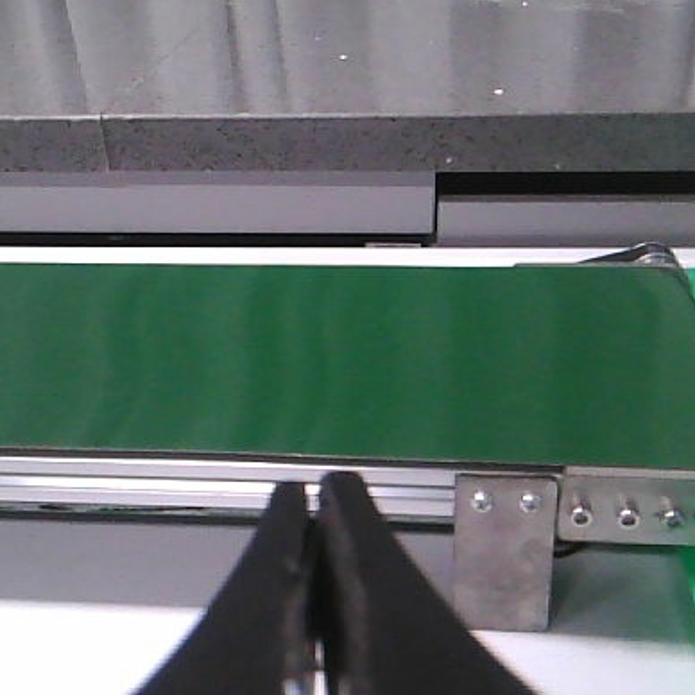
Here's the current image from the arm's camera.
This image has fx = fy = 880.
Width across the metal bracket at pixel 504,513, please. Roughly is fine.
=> around 3 cm
